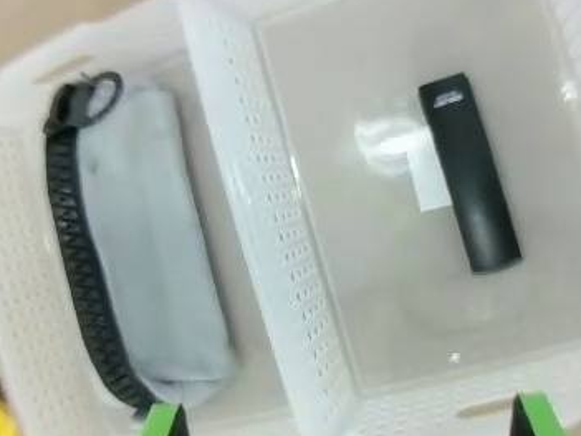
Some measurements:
Question: depth check: the surface at 50,302 beyond the surface at 394,98?
(A) No (B) Yes
Answer: B

Question: Report the depth value at the surface at 528,193.
(A) 1414 mm (B) 346 mm (C) 171 mm (D) 700 mm
Answer: B

Question: How far away does the surface at 369,75 sit from the point where this was shot?
(A) 370 mm (B) 607 mm (C) 225 mm (D) 995 mm
Answer: A

Question: The surface at 121,252 is how far from the camera?
(A) 181 mm (B) 365 mm
Answer: B

Question: What is the depth value of the surface at 194,174?
(A) 764 mm (B) 1414 mm (C) 413 mm (D) 223 mm
Answer: C

